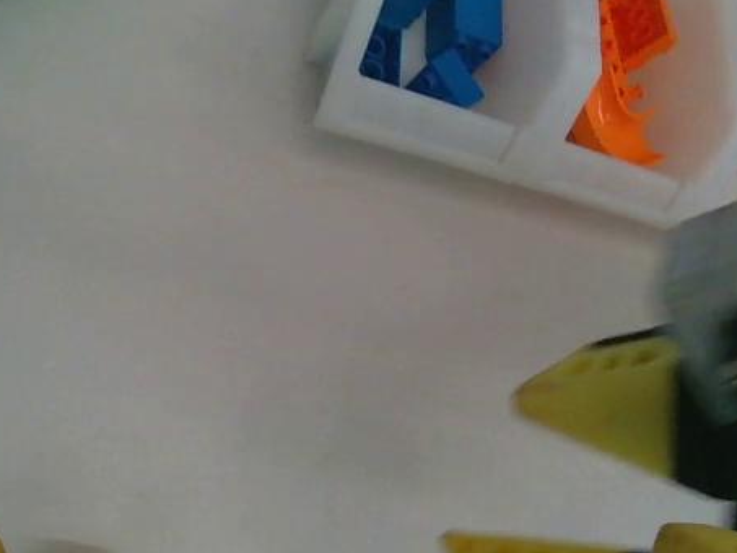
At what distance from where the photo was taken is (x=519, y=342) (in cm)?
36.7

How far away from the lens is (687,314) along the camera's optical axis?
0.141m

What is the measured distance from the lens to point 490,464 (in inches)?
13.22

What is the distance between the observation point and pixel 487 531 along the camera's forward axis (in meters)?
0.324

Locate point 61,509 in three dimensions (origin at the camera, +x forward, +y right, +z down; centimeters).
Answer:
(23.9, -12.2, 9.3)

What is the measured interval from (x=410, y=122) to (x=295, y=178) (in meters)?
0.064

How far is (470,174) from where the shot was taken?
384 mm

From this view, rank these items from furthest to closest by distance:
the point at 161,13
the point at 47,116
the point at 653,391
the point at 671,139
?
1. the point at 671,139
2. the point at 161,13
3. the point at 47,116
4. the point at 653,391

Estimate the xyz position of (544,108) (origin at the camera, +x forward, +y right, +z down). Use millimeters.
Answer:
(337, 88, -84)

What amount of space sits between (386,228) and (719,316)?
0.730 ft

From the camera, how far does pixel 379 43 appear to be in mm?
349

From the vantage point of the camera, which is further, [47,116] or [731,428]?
[47,116]

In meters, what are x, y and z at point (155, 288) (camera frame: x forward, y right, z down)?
(0.281, -0.096, 0.005)

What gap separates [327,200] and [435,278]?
0.237ft

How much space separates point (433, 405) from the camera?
33.0 cm

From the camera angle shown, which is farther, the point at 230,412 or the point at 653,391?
the point at 230,412

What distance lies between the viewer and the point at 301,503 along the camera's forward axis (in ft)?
0.933

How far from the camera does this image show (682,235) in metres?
0.173

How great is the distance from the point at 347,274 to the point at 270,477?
0.355 ft

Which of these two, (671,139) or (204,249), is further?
(671,139)

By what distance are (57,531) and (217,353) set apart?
0.098m

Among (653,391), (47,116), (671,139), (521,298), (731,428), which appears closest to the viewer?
(731,428)

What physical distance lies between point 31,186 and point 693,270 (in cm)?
25.2
